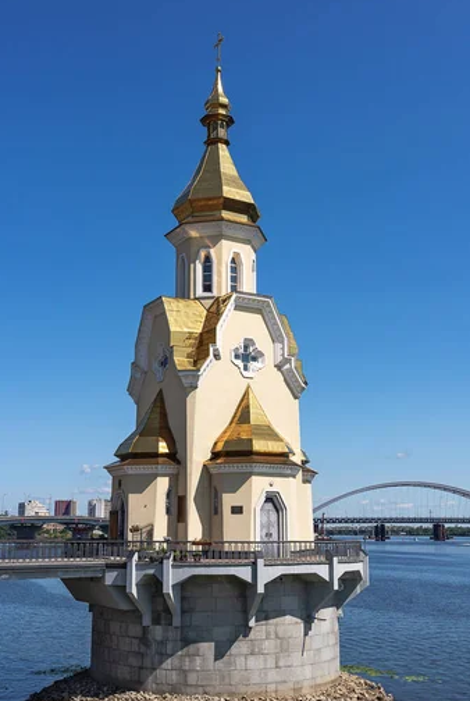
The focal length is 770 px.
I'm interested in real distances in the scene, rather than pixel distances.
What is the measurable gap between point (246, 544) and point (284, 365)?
7.76 metres

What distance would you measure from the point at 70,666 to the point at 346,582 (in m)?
14.3

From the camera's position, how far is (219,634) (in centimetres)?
2502

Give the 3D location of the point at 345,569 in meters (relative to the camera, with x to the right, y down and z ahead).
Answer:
(3.84, 7.61, 27.04)

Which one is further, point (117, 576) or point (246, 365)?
point (246, 365)

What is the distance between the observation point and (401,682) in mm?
31852

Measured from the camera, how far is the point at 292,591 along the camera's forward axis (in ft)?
86.5

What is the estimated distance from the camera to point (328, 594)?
1038 inches

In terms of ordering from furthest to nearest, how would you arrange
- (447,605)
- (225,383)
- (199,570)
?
(447,605) > (225,383) > (199,570)

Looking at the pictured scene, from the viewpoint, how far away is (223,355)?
30.1 m

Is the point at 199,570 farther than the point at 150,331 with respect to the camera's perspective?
No

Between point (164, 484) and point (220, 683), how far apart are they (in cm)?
723

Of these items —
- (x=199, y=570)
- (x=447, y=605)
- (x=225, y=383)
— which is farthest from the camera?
(x=447, y=605)

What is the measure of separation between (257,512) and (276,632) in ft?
13.5

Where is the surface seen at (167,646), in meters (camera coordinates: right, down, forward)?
(-2.18, 9.54, 25.02)

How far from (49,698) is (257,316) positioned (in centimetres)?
1602

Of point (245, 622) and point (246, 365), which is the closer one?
point (245, 622)

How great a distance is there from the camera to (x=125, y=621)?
1028 inches

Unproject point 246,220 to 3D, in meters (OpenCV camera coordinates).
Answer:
(0.52, -5.75, 34.14)

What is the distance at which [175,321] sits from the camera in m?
30.9

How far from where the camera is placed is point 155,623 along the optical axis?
25.3 meters

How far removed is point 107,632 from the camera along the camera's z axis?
26947 millimetres

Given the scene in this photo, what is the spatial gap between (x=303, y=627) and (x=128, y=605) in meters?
6.02
